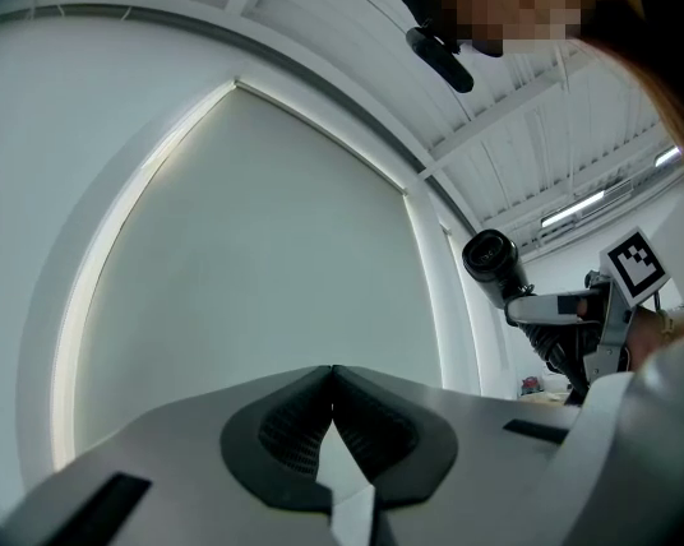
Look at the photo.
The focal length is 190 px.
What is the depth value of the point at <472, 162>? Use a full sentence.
The camera sees the point at <472, 162> at a depth of 182.7 centimetres.

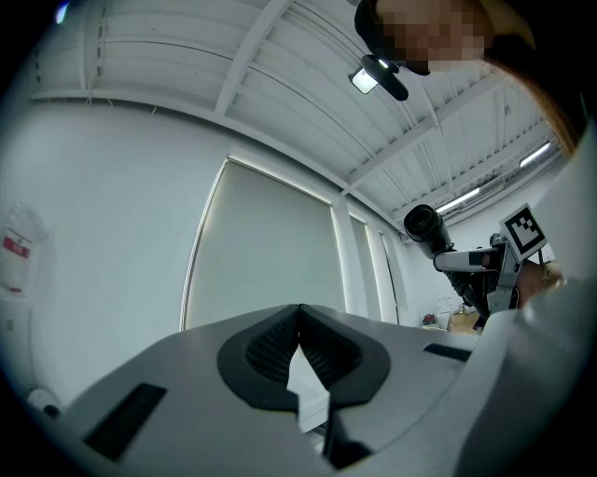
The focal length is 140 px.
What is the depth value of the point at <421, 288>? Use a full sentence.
The camera sees the point at <421, 288> at a depth of 334.6 centimetres.

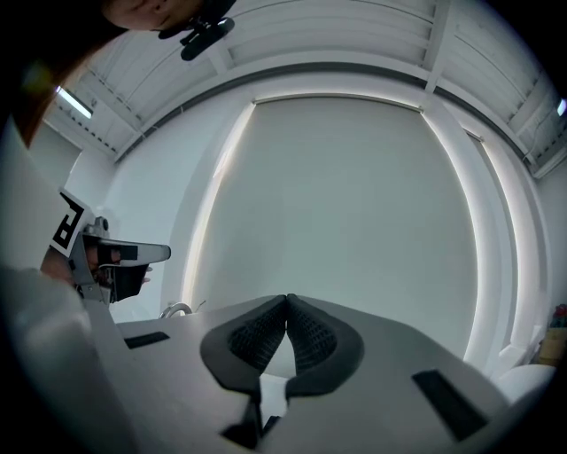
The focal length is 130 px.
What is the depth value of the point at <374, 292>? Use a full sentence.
The camera sees the point at <374, 292> at a depth of 44.2 centimetres.

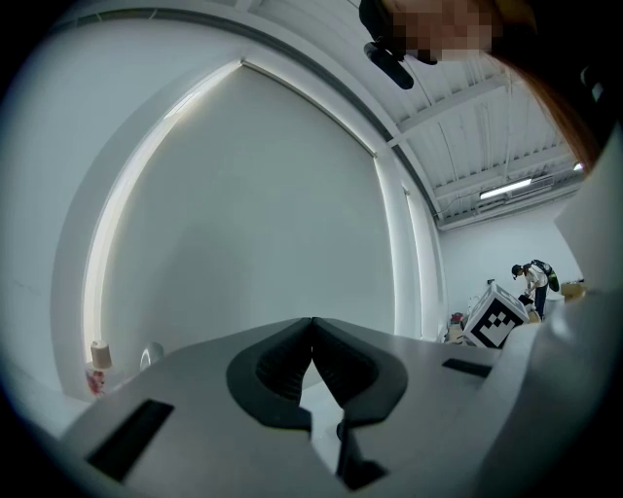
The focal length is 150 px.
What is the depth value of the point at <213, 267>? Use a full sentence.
The camera sees the point at <213, 267> at a depth of 37.9 centimetres.

